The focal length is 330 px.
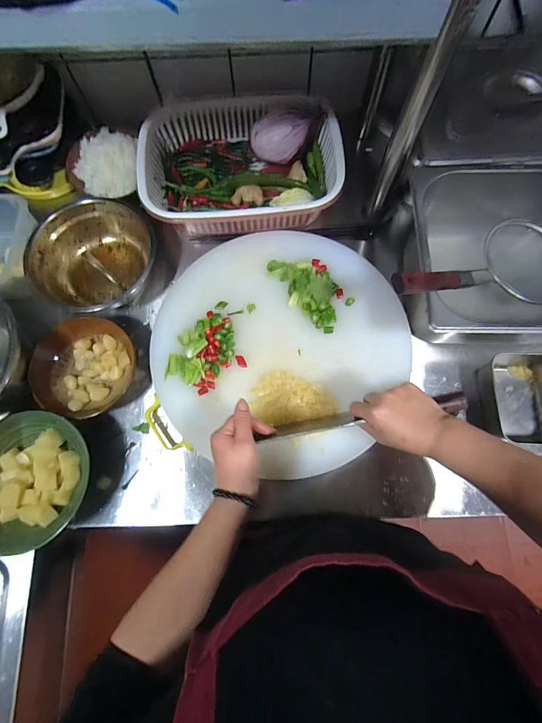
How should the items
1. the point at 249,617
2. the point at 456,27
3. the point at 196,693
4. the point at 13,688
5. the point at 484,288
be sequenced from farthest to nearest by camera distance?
the point at 484,288, the point at 13,688, the point at 456,27, the point at 249,617, the point at 196,693

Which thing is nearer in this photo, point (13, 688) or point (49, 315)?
point (13, 688)

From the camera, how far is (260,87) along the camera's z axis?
0.619m

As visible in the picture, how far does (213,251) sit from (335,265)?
213mm

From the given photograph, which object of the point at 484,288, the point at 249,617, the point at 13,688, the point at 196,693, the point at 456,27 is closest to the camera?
the point at 196,693

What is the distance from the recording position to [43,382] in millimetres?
518

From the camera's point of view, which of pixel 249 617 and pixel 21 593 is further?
pixel 21 593

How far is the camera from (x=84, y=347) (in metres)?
0.545

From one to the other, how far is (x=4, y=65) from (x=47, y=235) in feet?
0.761

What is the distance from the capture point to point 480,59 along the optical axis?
564 millimetres

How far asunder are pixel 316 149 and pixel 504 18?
32.4cm

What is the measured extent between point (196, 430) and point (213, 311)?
193mm

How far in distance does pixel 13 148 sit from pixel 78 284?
0.219m

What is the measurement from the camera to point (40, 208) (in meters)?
0.664

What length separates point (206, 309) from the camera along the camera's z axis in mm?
549

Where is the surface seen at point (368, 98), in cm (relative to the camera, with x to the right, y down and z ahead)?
(17.3, -46.6, 58.6)

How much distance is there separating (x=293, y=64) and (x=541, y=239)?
526 millimetres

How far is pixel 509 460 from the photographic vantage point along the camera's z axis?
0.317 metres

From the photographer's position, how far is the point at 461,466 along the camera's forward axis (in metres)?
0.341

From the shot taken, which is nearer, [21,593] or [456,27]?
[456,27]

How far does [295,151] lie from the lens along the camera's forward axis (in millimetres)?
583

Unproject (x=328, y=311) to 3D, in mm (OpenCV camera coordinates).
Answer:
(93, -82, 539)

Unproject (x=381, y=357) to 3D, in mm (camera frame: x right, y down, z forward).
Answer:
(176, -6, 528)
